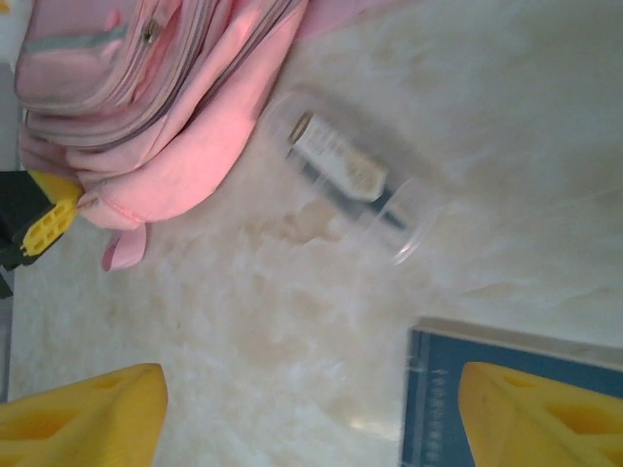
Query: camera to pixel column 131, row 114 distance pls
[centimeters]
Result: Judging by eye, pixel column 131, row 114 is 26.3 centimetres from the camera.
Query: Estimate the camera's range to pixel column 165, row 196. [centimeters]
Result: The z-distance from the camera to pixel column 165, row 196 is 28.0 centimetres.
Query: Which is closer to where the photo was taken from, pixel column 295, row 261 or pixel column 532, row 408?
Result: Between pixel column 295, row 261 and pixel column 532, row 408, the lens is nearest to pixel column 532, row 408.
